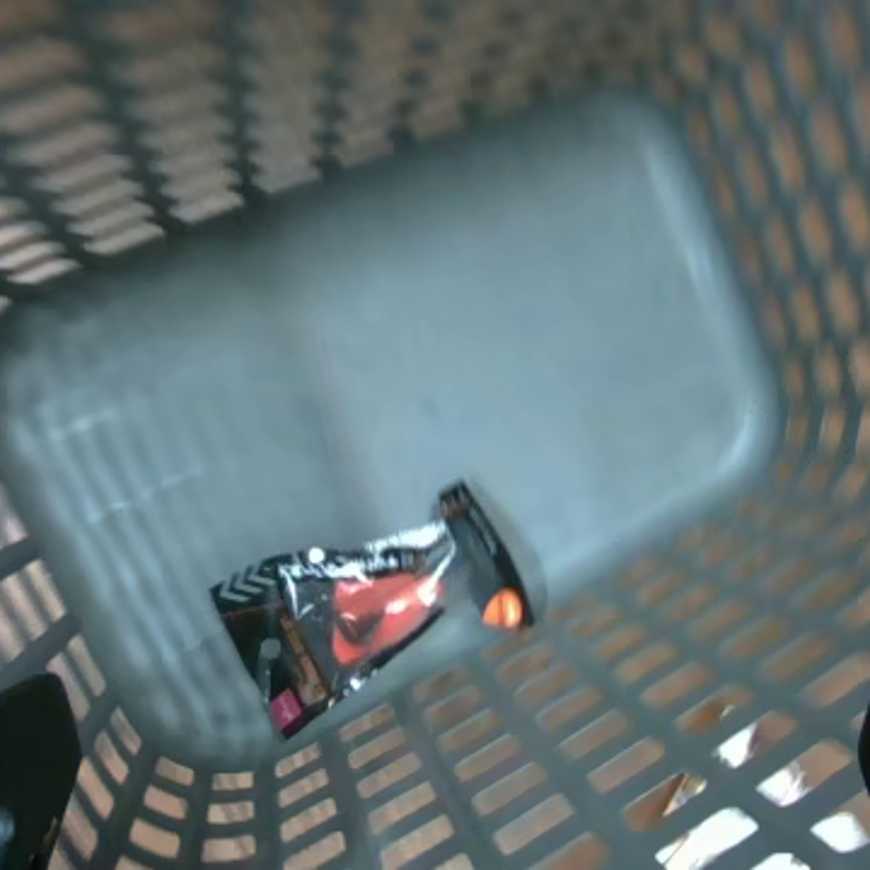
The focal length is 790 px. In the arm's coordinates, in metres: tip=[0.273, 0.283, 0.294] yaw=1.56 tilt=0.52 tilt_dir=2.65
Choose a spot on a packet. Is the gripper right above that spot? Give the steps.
Packet: pixel (322, 607)
Spot straight below the gripper: (317, 510)
Error right in the image ≈ 0.001 m
Error up in the image ≈ -0.042 m
Image right, in the arm's axes = (cos(yaw), sin(yaw)) = (cos(1.56), sin(1.56)) = (0.011, 1.000)
Image up, in the arm's axes = (-sin(yaw), cos(yaw)) = (-1.000, 0.011)
Move = error right × image right + error up × image up = 0.001 × (0.011, 1.000) + (-0.042) × (-1.000, 0.011) = (0.042, 0.001) m
Goal = tip + move = (0.273, 0.283) + (0.042, 0.001) = (0.315, 0.284) m
Length of the move = √(0.042² + 0.001²) = 0.042 m
Lined up (within 0.02 m)? 0.042 ≥ 0.02, so no
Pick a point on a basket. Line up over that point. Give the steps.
Basket: pixel (774, 264)
Spot straight below the gripper: (317, 510)
Error right in the image ≈ 0.217 m
Error up in the image ≈ 0.119 m
Image right, in the arm's axes = (cos(yaw), sin(yaw)) = (cos(1.56), sin(1.56)) = (0.011, 1.000)
Image up, in the arm's axes = (-sin(yaw), cos(yaw)) = (-1.000, 0.011)
Move = error right × image right + error up × image up = 0.217 × (0.011, 1.000) + 0.119 × (-1.000, 0.011) = (-0.117, 0.218) m
Goal = tip + move = (0.273, 0.283) + (-0.117, 0.218) = (0.156, 0.501) m
Length of the move = √((-0.117)² + 0.218²) = 0.247 m
Lined up to begin with (within 0.02 m)? 0.247 ≥ 0.02, so no
